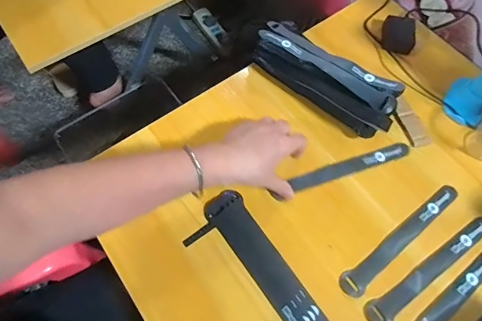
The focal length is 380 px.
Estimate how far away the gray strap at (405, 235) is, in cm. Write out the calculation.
Edges: (449, 185), (344, 292)
Real size ≈ 17.7 cm
Apparent size = √((449 - 344)² + (292 - 185)²) = 150 px
Distance = focal length × real size / apparent size = 380 × 17.7 / 150 = 44.8 cm
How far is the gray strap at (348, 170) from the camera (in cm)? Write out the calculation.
Edges: (290, 185), (408, 147)
Real size ≈ 16.4 cm
Apparent size = √((408 - 290)² + (185 - 147)²) = 124 px
Distance = focal length × real size / apparent size = 380 × 16.4 / 124 = 50.3 cm
